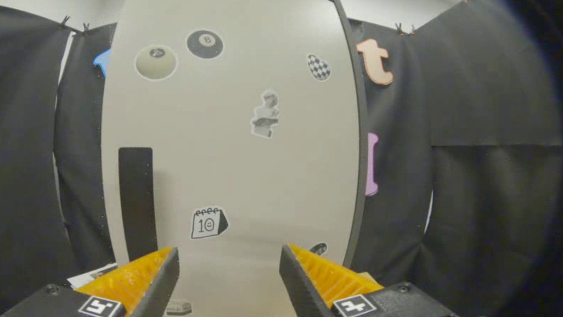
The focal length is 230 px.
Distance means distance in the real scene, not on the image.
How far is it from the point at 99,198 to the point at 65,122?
446 millimetres

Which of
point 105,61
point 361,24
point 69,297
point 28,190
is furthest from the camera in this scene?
point 361,24

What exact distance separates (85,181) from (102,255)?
409 millimetres

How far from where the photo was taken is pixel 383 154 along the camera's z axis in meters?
0.970

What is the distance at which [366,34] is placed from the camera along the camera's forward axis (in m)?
0.956

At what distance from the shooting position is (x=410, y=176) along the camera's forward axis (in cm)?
99.0

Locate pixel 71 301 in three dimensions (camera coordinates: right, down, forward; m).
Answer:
(-0.079, 0.069, 0.045)

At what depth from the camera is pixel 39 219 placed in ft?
1.750

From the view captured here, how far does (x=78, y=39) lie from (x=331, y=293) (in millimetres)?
1447

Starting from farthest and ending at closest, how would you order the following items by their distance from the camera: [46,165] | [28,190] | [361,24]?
[361,24] > [46,165] > [28,190]

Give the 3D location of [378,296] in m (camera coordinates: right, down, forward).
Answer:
(0.050, 0.070, 0.081)

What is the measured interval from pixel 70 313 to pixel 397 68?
4.243ft

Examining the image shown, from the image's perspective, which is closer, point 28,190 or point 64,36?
point 28,190

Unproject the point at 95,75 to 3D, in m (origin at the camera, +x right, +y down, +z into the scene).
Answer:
(-0.809, -0.456, 0.732)

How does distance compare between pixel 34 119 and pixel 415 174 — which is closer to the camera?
pixel 34 119

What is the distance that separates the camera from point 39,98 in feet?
1.821

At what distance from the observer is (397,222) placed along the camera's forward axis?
0.999 metres

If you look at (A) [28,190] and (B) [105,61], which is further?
(B) [105,61]

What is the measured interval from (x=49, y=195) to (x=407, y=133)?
1666 mm

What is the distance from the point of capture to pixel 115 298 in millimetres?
67

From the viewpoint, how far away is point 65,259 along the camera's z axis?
2.024 ft

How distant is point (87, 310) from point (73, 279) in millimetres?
767

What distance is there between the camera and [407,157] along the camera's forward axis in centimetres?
98.7
